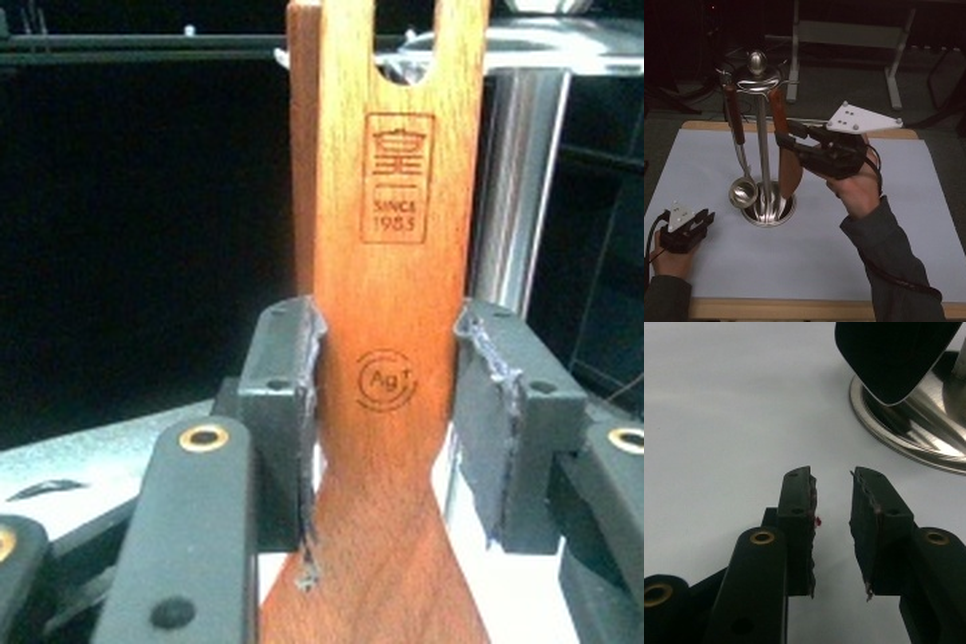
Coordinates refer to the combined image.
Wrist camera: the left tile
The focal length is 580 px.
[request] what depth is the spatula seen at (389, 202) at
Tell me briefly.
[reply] Measured from the camera, the spatula seen at (389, 202) is 92 mm away.
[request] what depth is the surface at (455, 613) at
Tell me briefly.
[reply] Measured from the camera, the surface at (455, 613) is 104 mm away.
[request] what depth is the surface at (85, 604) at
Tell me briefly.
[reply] Measured from the camera, the surface at (85, 604) is 63 mm away.
